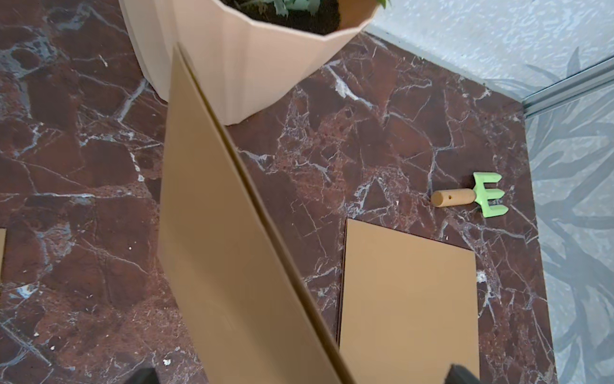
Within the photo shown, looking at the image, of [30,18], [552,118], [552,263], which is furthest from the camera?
[552,118]

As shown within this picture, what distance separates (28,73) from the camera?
0.275 meters

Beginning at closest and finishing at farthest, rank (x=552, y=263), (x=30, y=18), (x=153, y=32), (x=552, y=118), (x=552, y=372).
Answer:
(x=153, y=32)
(x=30, y=18)
(x=552, y=372)
(x=552, y=263)
(x=552, y=118)

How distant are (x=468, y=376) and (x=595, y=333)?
693 mm

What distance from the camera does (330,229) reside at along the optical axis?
38.9 cm

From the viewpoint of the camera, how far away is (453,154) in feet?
1.741

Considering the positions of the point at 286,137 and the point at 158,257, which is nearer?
the point at 158,257

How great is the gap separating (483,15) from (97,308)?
0.626 m

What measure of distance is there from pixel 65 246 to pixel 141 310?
0.265 ft

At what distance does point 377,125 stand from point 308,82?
0.117 metres

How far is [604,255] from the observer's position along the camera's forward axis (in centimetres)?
57.5

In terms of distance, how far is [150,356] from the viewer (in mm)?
272

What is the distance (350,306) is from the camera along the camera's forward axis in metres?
0.376

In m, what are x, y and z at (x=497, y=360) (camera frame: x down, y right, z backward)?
(0.237, 0.285, -0.478)

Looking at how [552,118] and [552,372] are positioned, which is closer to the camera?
[552,372]

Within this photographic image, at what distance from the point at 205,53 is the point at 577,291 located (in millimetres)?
738

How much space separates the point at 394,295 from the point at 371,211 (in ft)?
0.341

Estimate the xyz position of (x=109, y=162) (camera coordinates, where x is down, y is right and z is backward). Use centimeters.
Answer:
(-2.5, -18.2, -29.0)

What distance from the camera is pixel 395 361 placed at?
0.390 metres

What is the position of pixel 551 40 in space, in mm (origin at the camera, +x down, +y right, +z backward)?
(-241, 415, -563)

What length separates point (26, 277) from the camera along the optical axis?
0.244m

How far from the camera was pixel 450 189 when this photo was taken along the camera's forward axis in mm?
479

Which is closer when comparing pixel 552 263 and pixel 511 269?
pixel 511 269
